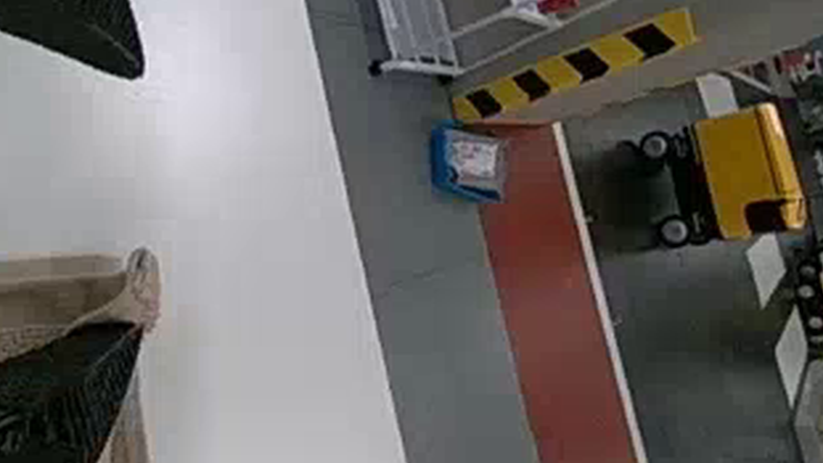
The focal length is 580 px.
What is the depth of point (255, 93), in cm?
38.1
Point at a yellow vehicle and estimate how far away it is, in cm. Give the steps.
Position in the image: (729, 157)
Endpoints: (711, 121), (735, 237)
Size in pixels = sqrt((735 - 711)^2 + (237 - 121)^2) = 118 px
Real size ≈ 69.1 cm
Depth = focal length * real size / size in pixels = 580 * 69.1 / 118 = 339.6 cm
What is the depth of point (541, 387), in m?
2.132
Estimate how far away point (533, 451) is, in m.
1.979
